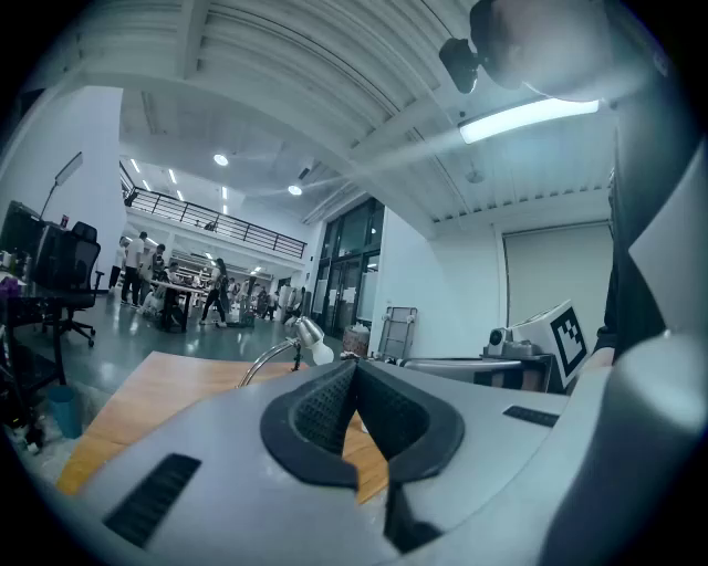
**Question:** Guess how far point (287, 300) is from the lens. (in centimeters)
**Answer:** Around 576.2 centimeters.

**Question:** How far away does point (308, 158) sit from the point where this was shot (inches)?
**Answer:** Its depth is about 138.9 inches.

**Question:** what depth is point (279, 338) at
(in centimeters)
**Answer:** The camera is 353.3 centimeters from point (279, 338).

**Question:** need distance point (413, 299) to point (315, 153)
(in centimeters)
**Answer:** Approximately 262.5 centimeters.

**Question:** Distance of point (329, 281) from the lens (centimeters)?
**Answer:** 539.0 centimeters, roughly.

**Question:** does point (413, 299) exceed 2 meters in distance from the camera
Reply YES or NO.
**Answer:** YES.

